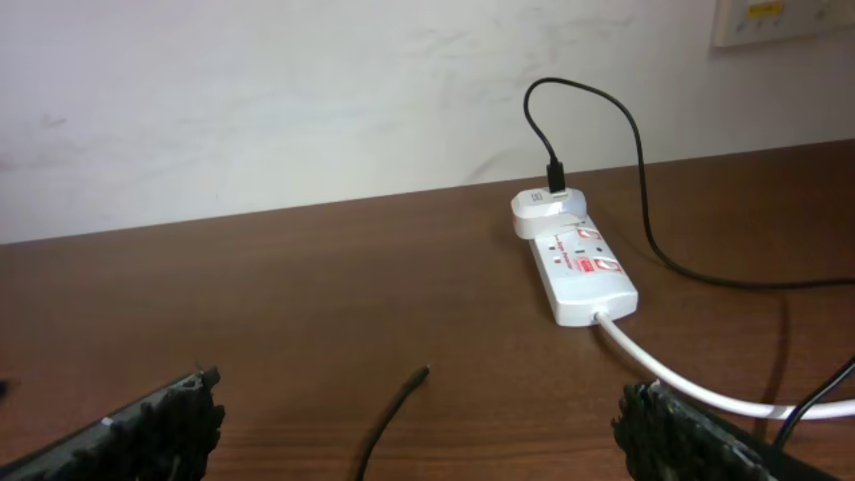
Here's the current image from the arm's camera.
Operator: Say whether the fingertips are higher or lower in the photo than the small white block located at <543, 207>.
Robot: Lower
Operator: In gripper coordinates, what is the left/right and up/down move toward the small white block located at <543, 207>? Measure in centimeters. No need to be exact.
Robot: Right 11 centimeters, then down 7 centimeters
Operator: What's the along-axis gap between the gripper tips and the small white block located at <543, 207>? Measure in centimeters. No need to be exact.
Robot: 32 centimeters
